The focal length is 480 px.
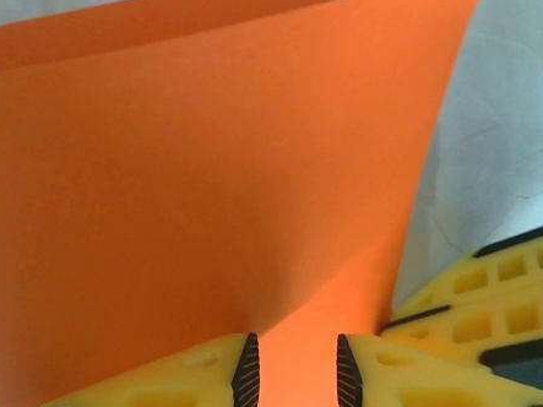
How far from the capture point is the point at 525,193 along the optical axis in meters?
0.178

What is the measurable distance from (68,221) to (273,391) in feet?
0.210

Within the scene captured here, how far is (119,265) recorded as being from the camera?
77mm

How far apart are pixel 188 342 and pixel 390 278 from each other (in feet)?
0.209

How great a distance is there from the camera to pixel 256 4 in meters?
0.086

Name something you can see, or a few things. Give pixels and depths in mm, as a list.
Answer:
- sheet (179, 162): 78 mm

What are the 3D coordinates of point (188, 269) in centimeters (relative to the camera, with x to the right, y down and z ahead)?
(-1.4, 1.1, 8.6)

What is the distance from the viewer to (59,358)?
76 millimetres

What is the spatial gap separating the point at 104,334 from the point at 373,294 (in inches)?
2.85

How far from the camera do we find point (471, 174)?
0.490ft

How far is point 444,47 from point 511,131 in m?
0.057

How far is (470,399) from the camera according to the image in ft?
0.227

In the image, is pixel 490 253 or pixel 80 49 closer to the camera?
pixel 80 49

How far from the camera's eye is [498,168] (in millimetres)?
159

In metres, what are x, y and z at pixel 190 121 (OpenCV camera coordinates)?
(-0.013, -0.013, 0.077)

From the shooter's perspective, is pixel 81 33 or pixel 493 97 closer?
pixel 81 33

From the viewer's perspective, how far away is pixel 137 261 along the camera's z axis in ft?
0.259

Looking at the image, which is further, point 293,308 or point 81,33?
point 293,308
